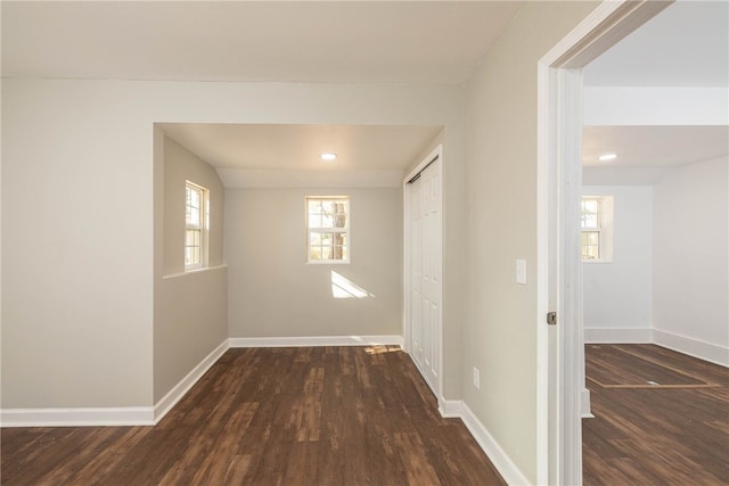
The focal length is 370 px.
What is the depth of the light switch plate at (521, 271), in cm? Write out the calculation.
Edge pixels: (521, 258), (521, 284)
True size ≈ 13.3 cm
Size in the image = 284 - 258 = 26 px
Depth = focal length × true size / size in the image = 370 × 13.3 / 26 = 189.3 cm
